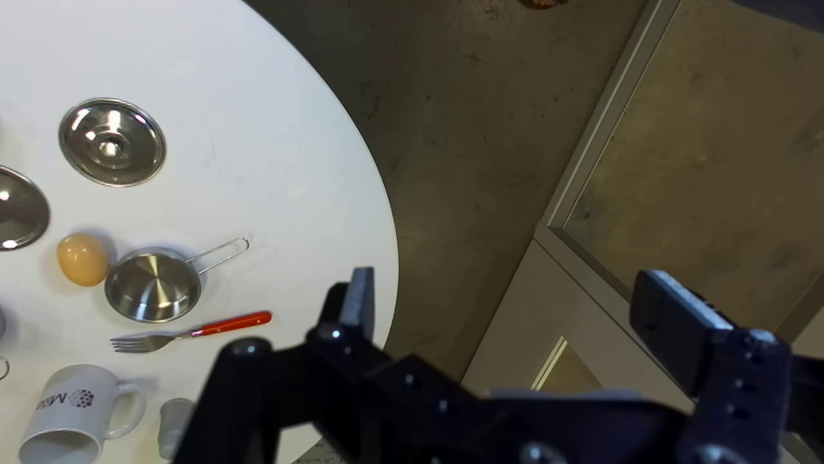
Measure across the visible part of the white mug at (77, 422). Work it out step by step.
Actual span ≈ 8.7 cm
Edges: (37, 404), (111, 438)
Span in the image = √((111 − 37)² + (438 − 404)²) = 81 px
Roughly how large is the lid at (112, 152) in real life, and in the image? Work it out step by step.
Actual span ≈ 8.7 cm
Edges: (112, 98), (112, 185)
Span in the image = 185 − 98 = 87 px
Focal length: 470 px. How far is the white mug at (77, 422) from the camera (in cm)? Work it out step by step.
Depth = focal length × actual span ÷ span in the image = 470 × 8.7 ÷ 81 = 50.5 cm
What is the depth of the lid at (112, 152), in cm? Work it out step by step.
Depth = focal length × actual span ÷ span in the image = 470 × 8.7 ÷ 87 = 47.0 cm
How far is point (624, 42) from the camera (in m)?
1.266
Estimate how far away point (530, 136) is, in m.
1.323
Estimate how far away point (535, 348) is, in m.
1.361
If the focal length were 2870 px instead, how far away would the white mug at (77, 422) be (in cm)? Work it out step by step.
Depth = focal length × actual span ÷ span in the image = 2870 × 8.7 ÷ 81 = 308.3 cm
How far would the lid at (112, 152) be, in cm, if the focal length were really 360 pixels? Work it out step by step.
Depth = focal length × actual span ÷ span in the image = 360 × 8.7 ÷ 87 = 36.0 cm
